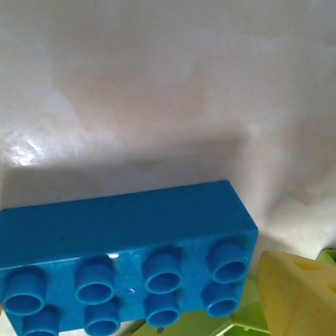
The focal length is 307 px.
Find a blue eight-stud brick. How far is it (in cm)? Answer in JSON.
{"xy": [121, 251], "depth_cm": 6.9}
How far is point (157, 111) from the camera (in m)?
0.072
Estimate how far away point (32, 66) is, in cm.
6.2
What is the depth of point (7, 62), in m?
0.061
